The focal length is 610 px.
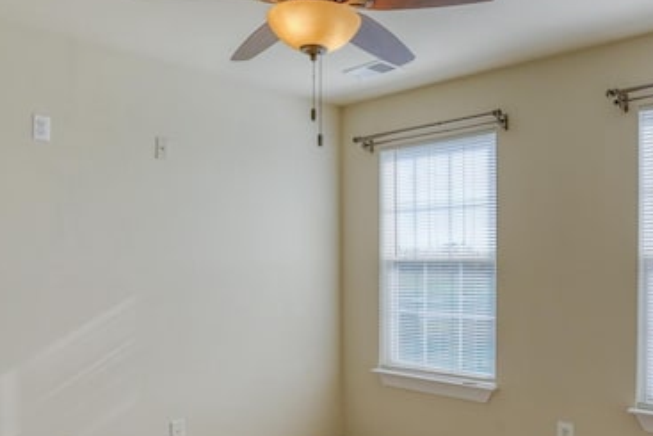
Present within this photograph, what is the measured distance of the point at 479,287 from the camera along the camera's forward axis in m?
3.60

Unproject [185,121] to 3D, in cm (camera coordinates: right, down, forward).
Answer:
(-79, -54, 366)

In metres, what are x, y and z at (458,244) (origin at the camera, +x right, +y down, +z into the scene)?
(0.82, 0.17, 3.74)

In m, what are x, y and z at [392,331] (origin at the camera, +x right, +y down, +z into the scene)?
(0.45, 0.78, 4.10)

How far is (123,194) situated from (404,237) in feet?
5.71

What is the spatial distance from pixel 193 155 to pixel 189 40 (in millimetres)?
700

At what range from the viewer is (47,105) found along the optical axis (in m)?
3.14

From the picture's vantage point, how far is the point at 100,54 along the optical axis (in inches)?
131

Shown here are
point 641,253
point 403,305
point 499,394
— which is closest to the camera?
point 641,253

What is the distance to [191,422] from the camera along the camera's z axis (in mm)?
3527

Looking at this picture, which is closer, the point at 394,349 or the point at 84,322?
the point at 84,322

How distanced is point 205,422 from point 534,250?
2144 mm

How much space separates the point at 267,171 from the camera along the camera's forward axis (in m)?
4.02

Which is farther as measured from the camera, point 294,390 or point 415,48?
point 294,390

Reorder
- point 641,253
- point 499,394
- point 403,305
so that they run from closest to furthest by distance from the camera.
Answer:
point 641,253
point 499,394
point 403,305

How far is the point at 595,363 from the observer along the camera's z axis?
298 cm

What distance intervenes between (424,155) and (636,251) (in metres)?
1.51

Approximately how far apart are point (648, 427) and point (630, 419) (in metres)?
0.10

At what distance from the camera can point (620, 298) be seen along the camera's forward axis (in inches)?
114

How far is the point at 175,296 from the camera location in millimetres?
3529

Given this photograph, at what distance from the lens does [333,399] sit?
4299 mm

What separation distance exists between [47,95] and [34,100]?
0.07 metres
